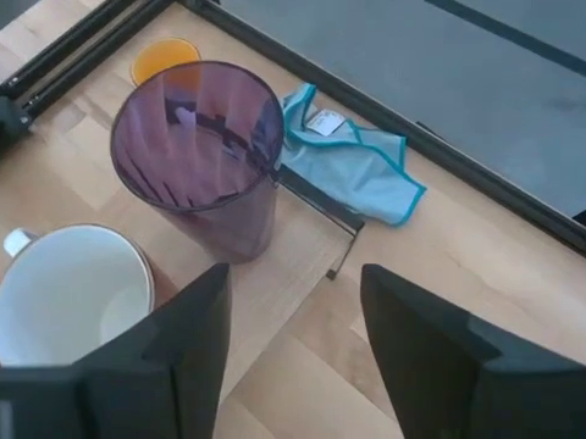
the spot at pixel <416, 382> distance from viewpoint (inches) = 3
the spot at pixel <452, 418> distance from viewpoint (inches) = 3
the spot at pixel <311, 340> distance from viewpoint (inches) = 18
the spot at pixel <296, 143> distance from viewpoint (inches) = 20
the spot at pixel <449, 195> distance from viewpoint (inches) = 20
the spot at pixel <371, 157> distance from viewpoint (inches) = 20
